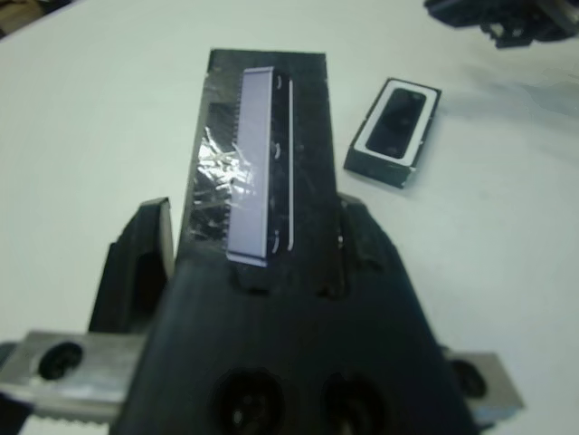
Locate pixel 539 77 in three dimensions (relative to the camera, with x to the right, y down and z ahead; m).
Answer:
(0.293, -0.157, 0.284)

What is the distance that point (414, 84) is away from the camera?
0.247 m

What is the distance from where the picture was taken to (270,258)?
80 mm

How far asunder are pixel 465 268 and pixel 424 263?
2.5 centimetres

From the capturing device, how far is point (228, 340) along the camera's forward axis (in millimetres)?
46

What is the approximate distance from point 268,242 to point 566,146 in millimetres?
304

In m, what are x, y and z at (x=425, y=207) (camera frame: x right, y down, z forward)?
(0.110, -0.008, 0.196)

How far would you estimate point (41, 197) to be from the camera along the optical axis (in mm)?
218

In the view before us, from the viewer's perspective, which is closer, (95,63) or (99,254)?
(99,254)

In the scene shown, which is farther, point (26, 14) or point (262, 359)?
point (26, 14)

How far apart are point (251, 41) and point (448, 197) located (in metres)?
0.307

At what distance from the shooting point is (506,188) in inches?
8.00

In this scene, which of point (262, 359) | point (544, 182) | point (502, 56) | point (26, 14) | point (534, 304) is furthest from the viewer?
point (26, 14)

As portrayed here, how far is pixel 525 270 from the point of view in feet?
0.548

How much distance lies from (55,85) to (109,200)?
0.695 ft

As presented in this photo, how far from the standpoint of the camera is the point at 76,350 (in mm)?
52

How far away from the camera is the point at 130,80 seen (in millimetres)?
307
